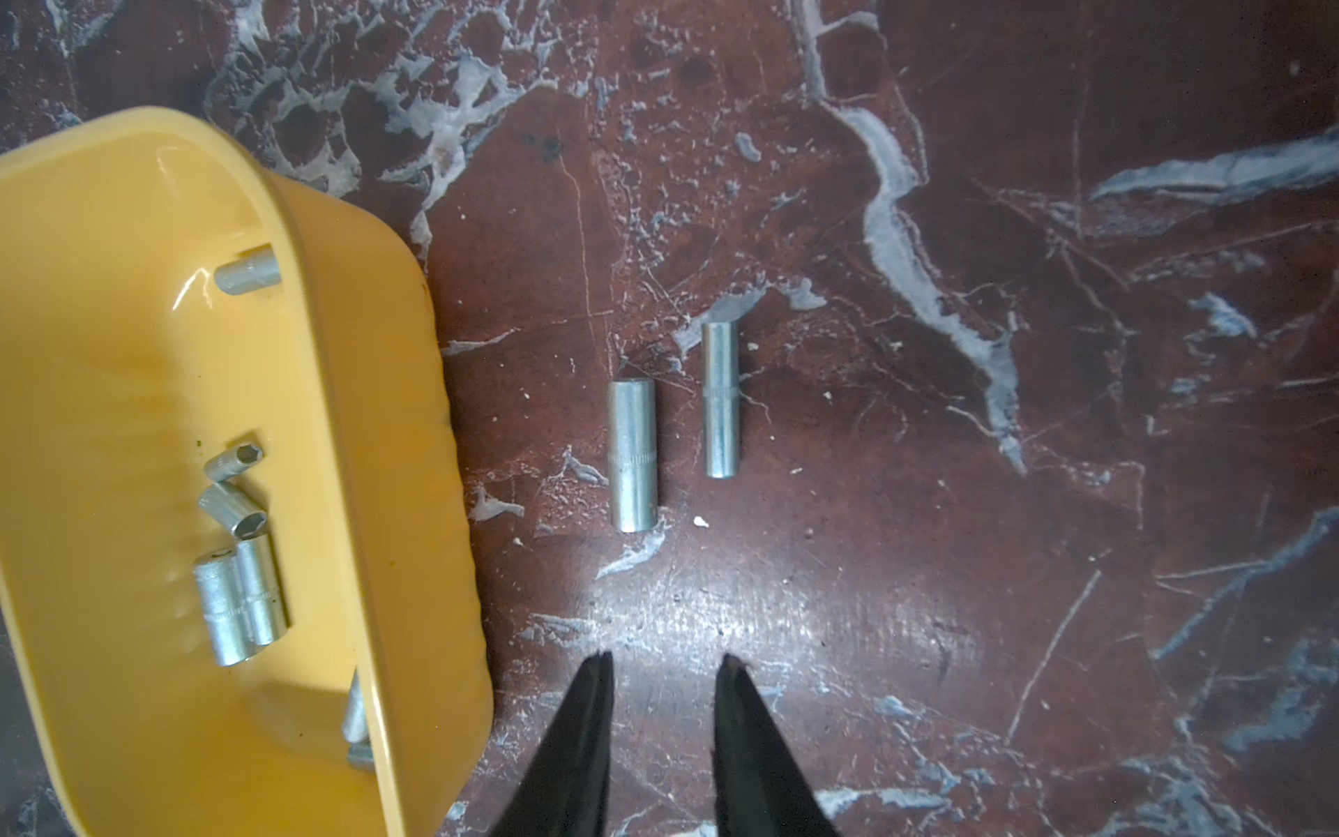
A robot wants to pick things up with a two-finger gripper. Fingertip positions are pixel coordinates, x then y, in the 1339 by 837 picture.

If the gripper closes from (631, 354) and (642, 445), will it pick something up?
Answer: No

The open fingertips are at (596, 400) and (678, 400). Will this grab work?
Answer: Yes

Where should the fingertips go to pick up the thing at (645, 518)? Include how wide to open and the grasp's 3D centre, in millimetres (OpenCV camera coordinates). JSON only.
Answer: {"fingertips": [[587, 447], [689, 452]], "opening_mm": 38, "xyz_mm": [-8, 12, 168]}

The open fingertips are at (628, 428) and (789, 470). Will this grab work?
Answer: No

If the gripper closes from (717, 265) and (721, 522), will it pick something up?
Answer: Yes

